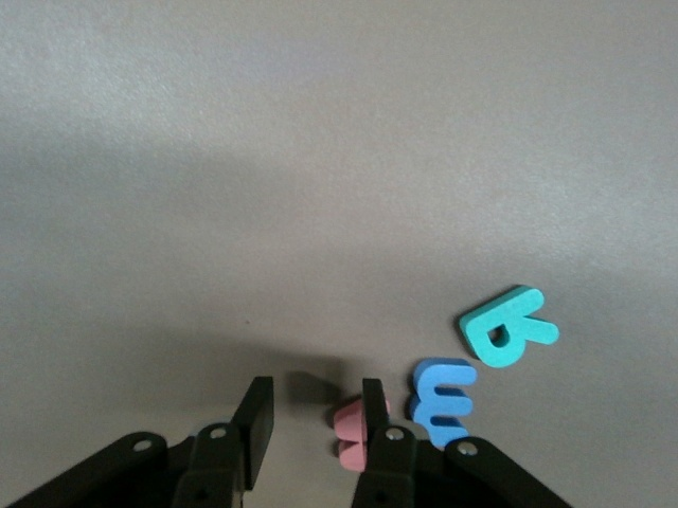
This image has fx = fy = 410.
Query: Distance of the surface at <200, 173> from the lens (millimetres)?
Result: 158 millimetres or so.
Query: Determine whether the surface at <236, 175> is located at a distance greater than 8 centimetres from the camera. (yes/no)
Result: yes
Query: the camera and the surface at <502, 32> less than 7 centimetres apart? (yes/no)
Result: no
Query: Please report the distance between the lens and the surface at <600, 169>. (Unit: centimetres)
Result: Around 16.4 centimetres.
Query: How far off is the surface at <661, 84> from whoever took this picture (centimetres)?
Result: Its depth is about 16.0 centimetres.
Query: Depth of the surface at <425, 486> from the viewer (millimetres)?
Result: 106 millimetres or so.
